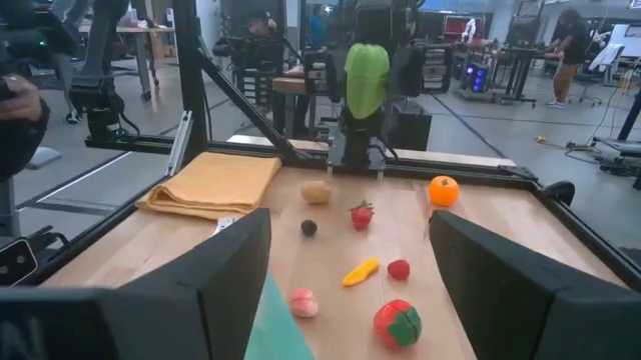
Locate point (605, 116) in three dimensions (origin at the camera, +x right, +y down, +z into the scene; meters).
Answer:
(3.978, -0.840, 4.433)

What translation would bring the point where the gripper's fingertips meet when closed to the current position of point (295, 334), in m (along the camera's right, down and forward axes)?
(-0.029, 0.109, 0.151)

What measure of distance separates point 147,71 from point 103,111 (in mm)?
3984

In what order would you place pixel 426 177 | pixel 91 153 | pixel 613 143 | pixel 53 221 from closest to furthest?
pixel 426 177 < pixel 53 221 < pixel 91 153 < pixel 613 143

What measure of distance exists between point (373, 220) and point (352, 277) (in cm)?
15.4

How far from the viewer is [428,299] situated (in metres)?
0.376

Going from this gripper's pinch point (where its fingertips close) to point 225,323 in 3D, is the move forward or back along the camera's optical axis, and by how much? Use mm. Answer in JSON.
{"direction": "back", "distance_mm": 34}

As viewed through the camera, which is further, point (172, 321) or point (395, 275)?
point (395, 275)

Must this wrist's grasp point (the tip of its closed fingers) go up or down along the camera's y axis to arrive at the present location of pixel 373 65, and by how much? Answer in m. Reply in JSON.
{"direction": "up", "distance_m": 0.139}

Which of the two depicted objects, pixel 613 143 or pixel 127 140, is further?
pixel 613 143

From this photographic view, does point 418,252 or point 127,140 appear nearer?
point 418,252

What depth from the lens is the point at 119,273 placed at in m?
0.389

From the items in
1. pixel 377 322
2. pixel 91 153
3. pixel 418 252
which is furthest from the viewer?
pixel 91 153

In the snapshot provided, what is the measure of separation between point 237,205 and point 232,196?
0.030 m

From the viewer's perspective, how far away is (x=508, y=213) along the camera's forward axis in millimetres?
574

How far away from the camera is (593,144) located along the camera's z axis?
363.3 centimetres

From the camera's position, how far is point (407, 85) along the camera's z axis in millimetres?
372

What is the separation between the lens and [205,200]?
0.517m

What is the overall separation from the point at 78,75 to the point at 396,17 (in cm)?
68.2

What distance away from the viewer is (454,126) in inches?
160.80

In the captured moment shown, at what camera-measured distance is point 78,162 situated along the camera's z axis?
2602 millimetres

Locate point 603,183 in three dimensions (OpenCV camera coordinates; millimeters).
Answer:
(2557, 60, 2870)

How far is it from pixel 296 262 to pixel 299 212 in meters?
0.130

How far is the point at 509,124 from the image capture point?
14.424 ft

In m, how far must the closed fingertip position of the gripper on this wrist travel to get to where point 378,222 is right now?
0.431

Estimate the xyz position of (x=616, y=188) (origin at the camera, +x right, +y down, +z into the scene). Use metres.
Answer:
(2.583, 0.102, 2.772)

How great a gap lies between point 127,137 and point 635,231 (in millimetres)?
2963
